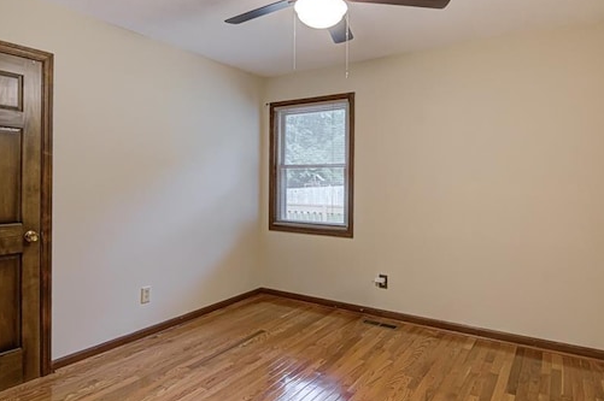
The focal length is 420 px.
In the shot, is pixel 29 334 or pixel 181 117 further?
pixel 181 117

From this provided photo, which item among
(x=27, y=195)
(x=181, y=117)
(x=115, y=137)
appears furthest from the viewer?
(x=181, y=117)

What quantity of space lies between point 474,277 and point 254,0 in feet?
8.99

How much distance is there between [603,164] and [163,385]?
10.9 ft

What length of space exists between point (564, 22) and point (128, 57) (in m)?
3.22

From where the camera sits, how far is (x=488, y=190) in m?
3.50

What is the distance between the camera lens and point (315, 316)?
4026 millimetres

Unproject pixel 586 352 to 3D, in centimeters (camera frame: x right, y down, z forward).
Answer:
(204, 109, 318)

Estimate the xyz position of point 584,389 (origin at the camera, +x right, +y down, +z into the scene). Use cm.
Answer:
(172, 115, 271)

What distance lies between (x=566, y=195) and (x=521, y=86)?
89 cm

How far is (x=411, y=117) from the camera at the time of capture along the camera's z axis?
12.6ft

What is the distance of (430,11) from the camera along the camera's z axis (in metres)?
2.88

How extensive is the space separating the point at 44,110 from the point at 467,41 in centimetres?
324

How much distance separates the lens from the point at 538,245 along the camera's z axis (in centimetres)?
332

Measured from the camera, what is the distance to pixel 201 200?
3936 mm

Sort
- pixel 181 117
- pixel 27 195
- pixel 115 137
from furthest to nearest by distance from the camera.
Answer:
pixel 181 117 > pixel 115 137 > pixel 27 195

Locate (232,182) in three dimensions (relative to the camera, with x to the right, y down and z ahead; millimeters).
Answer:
(-724, -189, 4302)

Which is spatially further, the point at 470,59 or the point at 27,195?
the point at 470,59

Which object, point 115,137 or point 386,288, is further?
point 386,288

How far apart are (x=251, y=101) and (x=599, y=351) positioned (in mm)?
3682

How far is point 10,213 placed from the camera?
250 cm

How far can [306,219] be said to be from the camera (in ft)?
14.9

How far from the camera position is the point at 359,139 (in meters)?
4.11
